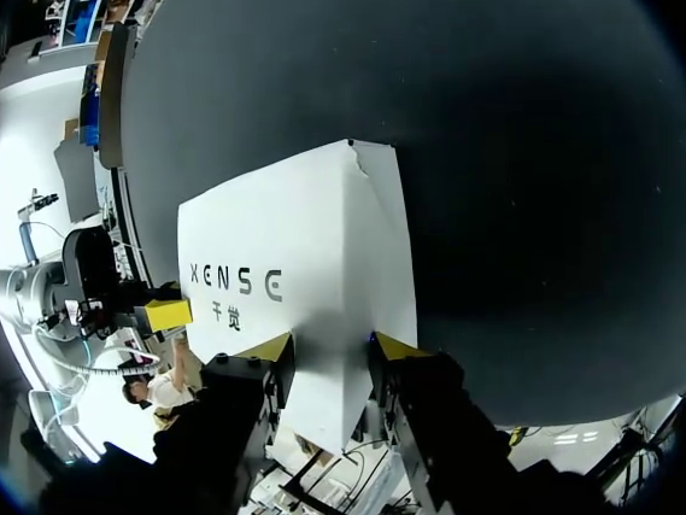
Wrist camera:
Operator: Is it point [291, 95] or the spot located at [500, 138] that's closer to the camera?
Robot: The spot located at [500, 138]
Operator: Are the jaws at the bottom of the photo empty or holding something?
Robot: The jaws are holding part of the white item between them.
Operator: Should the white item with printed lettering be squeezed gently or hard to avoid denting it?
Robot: Gently
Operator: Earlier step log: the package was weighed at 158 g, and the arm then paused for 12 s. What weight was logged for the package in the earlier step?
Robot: The package was logged at 158 g.
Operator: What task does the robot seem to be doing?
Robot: Gripping a white box
